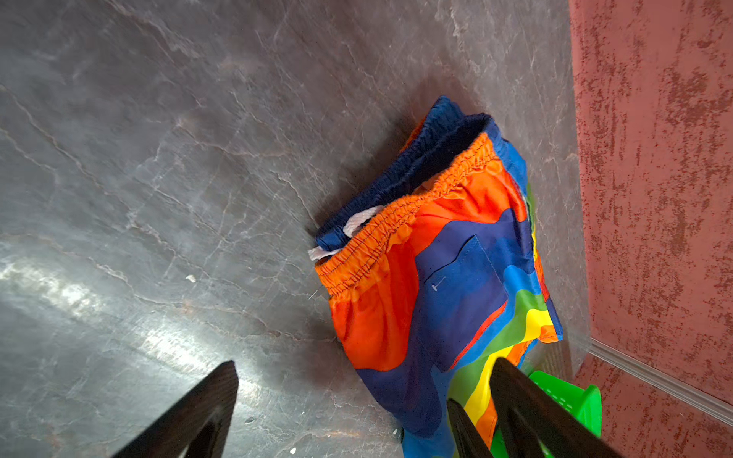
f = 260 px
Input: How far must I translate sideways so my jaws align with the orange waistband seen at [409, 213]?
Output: right by 0.032 meters
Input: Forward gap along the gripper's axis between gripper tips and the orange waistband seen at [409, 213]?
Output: around 0.097 meters
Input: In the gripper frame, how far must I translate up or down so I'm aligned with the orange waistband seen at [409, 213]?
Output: up by 0.017 meters
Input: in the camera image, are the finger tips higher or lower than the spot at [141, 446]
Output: higher
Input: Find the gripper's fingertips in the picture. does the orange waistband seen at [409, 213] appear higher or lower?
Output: higher
